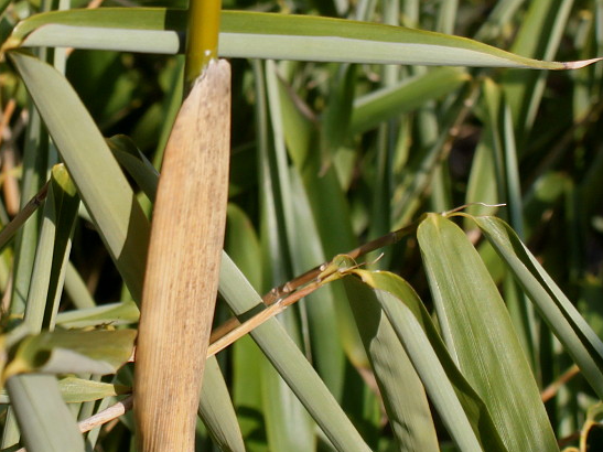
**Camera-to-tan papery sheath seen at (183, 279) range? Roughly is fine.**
34 centimeters

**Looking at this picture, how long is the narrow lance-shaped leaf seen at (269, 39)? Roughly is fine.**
18 centimeters

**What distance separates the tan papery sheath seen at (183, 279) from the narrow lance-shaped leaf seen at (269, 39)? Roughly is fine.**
11 centimeters

